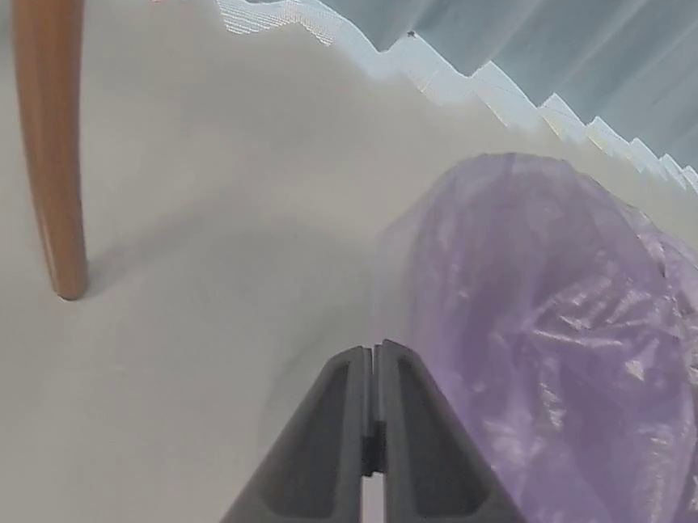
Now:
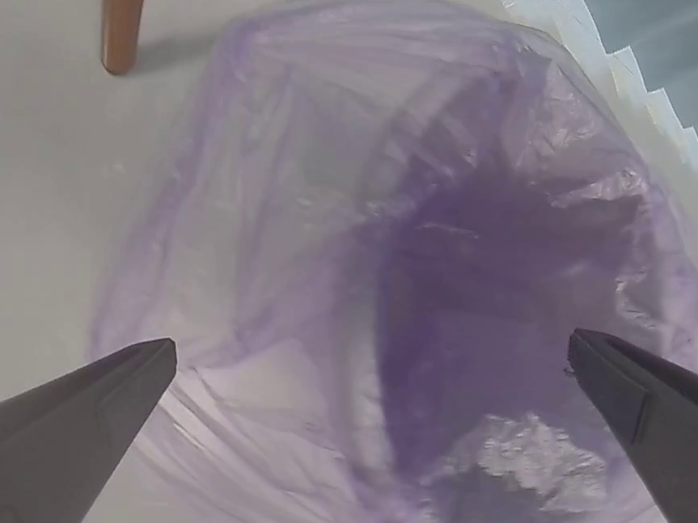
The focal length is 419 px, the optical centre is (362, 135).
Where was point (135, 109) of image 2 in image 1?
[102, 329]
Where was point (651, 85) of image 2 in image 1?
[586, 118]
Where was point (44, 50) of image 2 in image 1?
out of view
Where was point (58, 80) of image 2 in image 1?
[12, 317]
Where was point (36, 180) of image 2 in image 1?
[20, 433]
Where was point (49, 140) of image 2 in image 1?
[20, 386]
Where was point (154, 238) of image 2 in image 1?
[166, 462]
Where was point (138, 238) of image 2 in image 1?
[148, 466]
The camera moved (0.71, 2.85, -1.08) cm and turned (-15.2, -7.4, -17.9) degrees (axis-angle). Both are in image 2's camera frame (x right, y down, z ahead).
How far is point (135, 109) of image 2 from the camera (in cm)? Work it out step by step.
Same point in image 1: (102, 329)
Lens distortion: too large to triangulate
Estimated depth ≈ 31.1 cm
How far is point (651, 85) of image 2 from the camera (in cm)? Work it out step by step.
Same point in image 1: (586, 118)
Lens distortion: too large to triangulate
Estimated depth ≈ 82.2 cm
